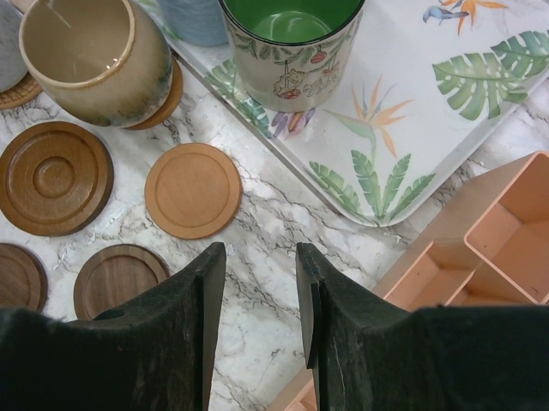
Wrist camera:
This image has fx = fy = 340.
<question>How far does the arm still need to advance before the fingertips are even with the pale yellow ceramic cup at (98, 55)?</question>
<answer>21.4 cm</answer>
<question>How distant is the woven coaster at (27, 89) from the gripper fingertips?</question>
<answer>32.5 cm</answer>
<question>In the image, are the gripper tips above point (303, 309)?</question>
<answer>yes</answer>
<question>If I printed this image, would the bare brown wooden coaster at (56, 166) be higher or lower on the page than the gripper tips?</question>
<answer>higher</answer>
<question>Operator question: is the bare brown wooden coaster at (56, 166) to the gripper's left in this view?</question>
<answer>yes</answer>
